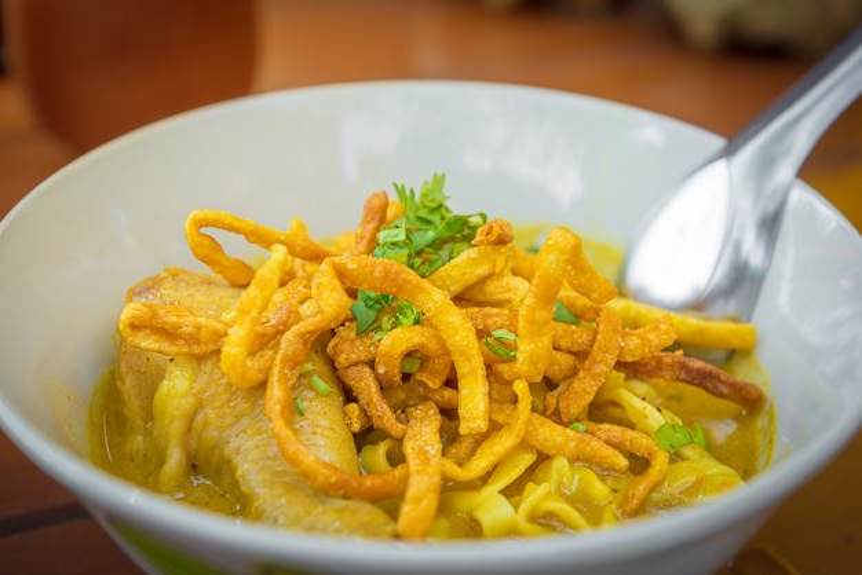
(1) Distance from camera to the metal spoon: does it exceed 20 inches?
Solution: Nope.
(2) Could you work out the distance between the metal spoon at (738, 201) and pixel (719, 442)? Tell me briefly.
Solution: roughly 2.1 inches
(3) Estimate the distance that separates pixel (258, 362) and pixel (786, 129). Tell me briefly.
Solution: About 4.9 inches, straight-line.
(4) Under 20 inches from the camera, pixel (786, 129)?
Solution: Yep.
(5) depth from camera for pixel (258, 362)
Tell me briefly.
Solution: Around 9.0 inches.
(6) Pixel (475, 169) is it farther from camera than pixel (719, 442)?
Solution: Yep.
